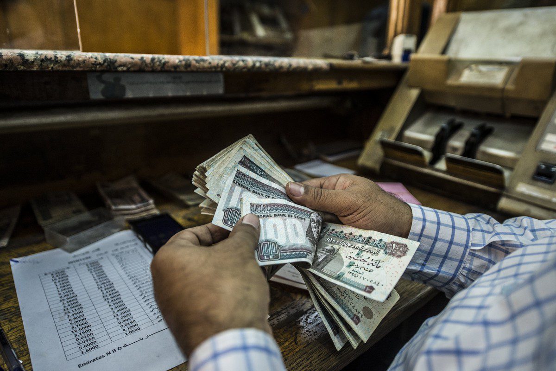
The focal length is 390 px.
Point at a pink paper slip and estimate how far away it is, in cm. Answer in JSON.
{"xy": [399, 192], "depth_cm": 41.5}
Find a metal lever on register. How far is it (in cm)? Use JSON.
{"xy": [444, 138], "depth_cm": 48.6}
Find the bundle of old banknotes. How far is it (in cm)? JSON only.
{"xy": [306, 242], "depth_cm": 25.9}
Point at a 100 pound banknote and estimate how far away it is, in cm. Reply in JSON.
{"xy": [361, 259], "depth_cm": 26.0}
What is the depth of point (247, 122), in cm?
60.0
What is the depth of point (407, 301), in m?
0.291
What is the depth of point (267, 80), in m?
0.449
